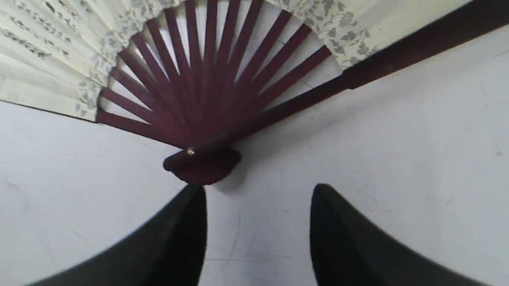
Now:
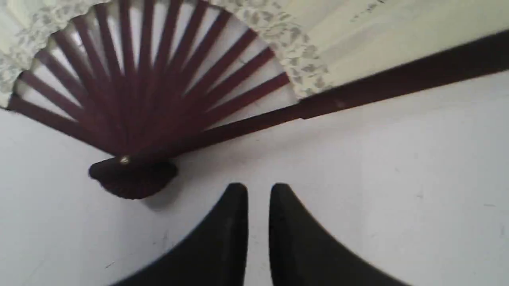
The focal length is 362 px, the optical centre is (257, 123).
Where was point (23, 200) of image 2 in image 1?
[120, 198]
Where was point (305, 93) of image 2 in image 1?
[349, 63]
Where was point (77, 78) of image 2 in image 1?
[144, 87]
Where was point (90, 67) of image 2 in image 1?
[153, 76]
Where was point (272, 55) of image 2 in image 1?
[310, 31]
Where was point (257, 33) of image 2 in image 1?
[291, 13]
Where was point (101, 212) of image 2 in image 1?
hidden
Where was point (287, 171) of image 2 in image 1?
[345, 143]
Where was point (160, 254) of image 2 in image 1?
[237, 234]
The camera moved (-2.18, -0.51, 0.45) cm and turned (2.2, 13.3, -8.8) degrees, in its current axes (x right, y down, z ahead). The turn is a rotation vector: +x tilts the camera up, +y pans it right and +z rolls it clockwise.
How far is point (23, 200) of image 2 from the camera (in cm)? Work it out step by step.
Same point in image 1: (120, 198)
Lens distortion: small
With the camera's turn undone = (120, 198) rotated by (-2.2, -13.3, 8.8) degrees = (-2, 192)
Disparity in x = -2 - 23 = -25 px
Pixels from centre = -2 - 257 = -259 px
Depth = (focal length * move right - pixels from centre * move ahead) / disparity = (362 * (-2.18) - (-259) * 0.45) / (-25) = (-789.16 - (-116.55)) / (-25) = -672.61 / (-25) = 26.9 cm
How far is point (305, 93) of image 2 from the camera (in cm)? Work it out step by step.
Same point in image 1: (349, 63)
Lens distortion: small
With the camera's turn undone = (349, 63) rotated by (-2.2, -13.3, 8.8) degrees = (270, 87)
Disparity in x = 270 - 305 = -35 px
Pixels from centre = 270 - 257 = 13 px
Depth = (focal length * move right - pixels from centre * move ahead) / disparity = (362 * (-2.18) - 13 * 0.45) / (-35) = (-789.16 - 5.85) / (-35) = -795.01 / (-35) = 22.7 cm
